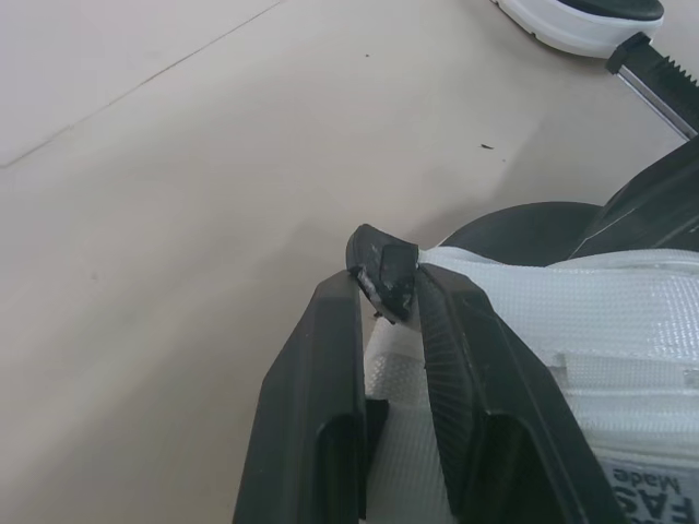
> If I'm looking through this camera, how far away is the point at column 425, row 337? In millimeters, please.
80 mm
> Which has more distance from the camera: the point at column 496, row 180 or the point at column 612, row 312?
the point at column 496, row 180
> Pick the nearer of the point at column 499, row 164 and the point at column 613, row 461.
the point at column 613, row 461
> How far does the camera sit from the point at column 387, row 392? In millimeters, please.
89 mm
> For this image, determine the depth of the point at column 666, row 272. In millimeters, please.
99 mm
